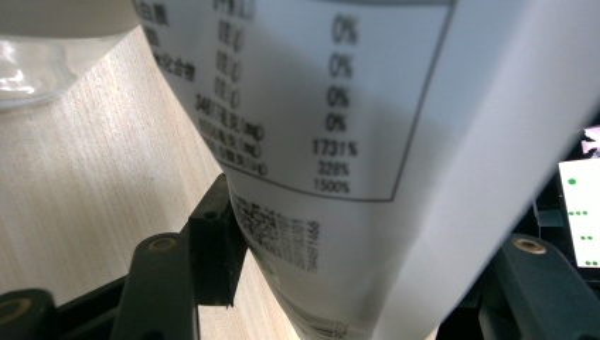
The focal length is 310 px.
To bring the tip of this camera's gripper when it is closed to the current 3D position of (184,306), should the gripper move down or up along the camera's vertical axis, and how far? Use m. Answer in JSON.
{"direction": "down", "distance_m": 0.017}

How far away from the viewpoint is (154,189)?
151 millimetres

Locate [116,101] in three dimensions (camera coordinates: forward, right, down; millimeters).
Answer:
(143, -85, -32)

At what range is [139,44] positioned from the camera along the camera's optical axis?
15.6 centimetres

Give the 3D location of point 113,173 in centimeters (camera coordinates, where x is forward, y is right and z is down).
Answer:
(13.7, -8.3, 0.2)

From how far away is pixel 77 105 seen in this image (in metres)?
0.130

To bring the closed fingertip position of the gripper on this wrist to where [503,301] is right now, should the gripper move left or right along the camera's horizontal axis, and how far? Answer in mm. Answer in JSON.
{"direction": "right", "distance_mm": 33}

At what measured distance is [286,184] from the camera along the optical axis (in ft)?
0.167

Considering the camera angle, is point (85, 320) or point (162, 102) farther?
point (162, 102)

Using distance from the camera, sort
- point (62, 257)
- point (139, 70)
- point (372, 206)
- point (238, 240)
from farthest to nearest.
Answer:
point (139, 70)
point (62, 257)
point (238, 240)
point (372, 206)

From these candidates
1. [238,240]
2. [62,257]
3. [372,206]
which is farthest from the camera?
[62,257]

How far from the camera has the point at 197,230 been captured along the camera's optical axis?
7.5 cm

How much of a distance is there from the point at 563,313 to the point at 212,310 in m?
0.155

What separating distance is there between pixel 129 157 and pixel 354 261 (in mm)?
125

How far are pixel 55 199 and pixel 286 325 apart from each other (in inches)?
6.09

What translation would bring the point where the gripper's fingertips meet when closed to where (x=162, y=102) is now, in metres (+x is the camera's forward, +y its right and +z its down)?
(0.048, -0.081, -0.042)

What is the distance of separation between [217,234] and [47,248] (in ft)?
0.281

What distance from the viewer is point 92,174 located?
0.427 feet

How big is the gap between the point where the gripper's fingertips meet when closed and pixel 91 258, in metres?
0.099

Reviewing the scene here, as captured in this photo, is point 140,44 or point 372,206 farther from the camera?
point 140,44

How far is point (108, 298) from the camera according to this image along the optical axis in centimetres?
6.7

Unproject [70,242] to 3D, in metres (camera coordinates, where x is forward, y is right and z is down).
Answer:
(0.120, -0.090, 0.029)

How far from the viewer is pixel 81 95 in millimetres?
131

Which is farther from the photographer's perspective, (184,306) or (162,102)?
(162,102)

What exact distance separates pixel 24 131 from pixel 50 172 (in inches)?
0.68

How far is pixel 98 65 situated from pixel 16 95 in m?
0.037

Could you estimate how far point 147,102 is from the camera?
0.507ft
